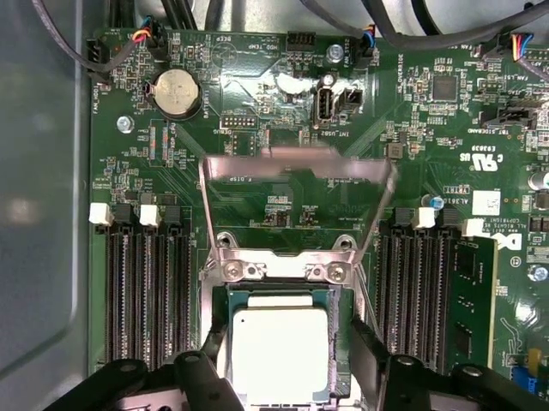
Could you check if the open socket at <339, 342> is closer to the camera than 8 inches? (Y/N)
Y
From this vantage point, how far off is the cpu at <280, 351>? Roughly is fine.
around 6 inches
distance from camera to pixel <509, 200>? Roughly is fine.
around 6 inches
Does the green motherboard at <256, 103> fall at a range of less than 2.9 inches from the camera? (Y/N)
N
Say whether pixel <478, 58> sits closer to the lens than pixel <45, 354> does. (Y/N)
N
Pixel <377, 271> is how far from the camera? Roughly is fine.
around 6 inches
